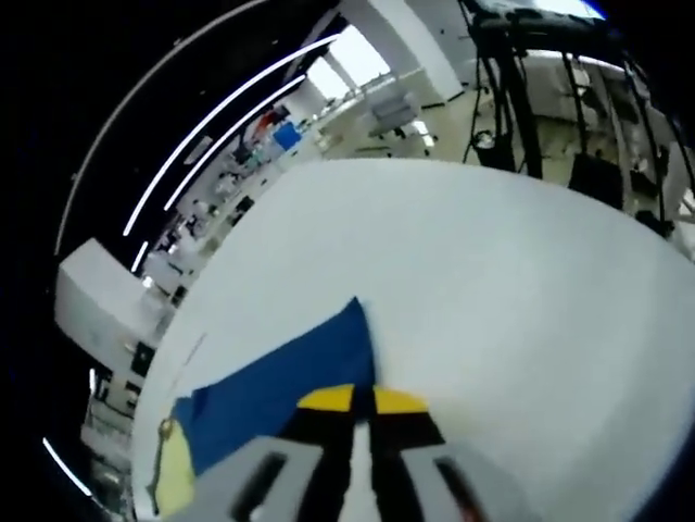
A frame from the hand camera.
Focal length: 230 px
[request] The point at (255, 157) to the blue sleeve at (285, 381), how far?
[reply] around 613.1 cm
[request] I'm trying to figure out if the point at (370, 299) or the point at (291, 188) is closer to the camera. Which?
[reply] the point at (370, 299)
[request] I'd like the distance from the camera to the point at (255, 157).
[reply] around 478.2 cm
